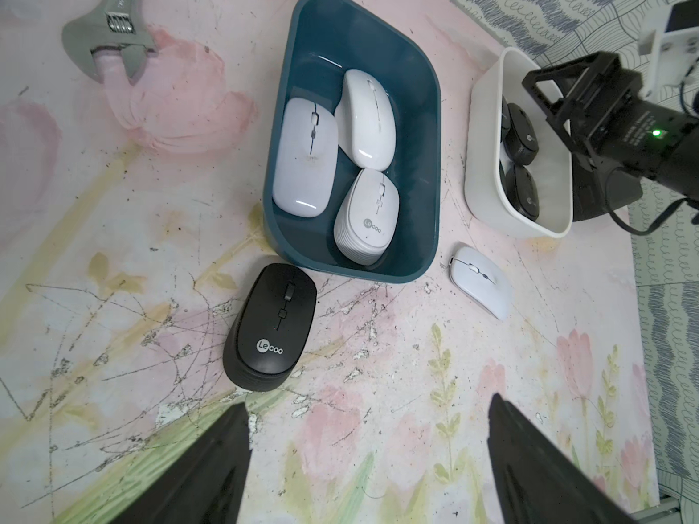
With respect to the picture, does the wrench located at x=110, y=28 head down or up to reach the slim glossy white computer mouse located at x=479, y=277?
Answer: down
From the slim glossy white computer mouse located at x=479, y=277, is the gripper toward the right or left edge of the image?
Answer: left
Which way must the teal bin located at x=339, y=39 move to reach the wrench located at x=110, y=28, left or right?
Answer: left
